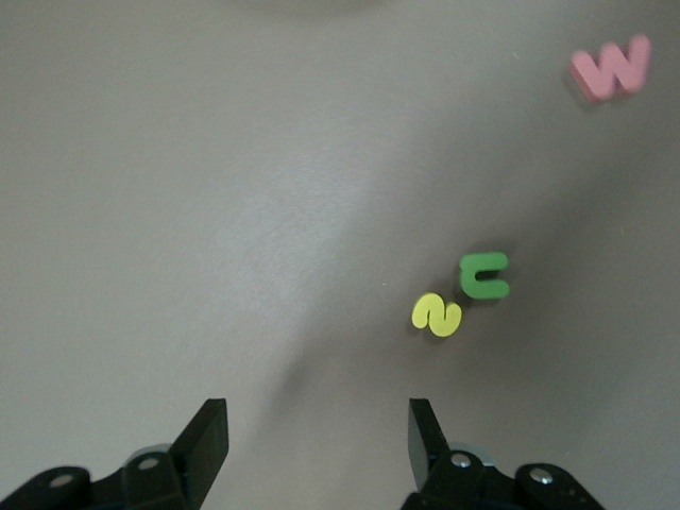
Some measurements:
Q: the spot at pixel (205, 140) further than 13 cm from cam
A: Yep.
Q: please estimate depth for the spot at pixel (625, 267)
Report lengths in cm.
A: 21.3 cm.
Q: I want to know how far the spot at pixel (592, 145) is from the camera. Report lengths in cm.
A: 21.0 cm.
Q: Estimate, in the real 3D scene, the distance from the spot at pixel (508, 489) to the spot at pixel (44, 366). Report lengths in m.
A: 0.259 m.
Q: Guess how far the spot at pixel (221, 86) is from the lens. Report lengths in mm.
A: 223 mm.
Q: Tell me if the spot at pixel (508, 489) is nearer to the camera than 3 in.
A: Nope.
